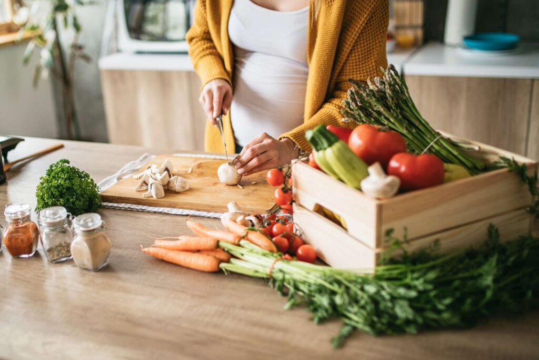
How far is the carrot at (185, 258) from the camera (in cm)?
115.5
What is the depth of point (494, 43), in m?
2.801
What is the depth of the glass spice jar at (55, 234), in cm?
118.8
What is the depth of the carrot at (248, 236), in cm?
113.8
